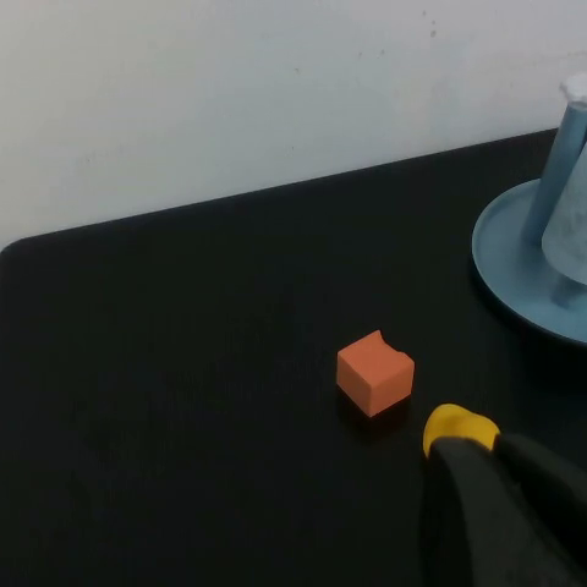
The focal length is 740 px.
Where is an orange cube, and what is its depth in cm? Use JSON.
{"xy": [373, 372], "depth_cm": 52.0}
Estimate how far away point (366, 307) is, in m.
0.613
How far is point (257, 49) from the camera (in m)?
0.646
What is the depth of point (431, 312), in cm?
60.1
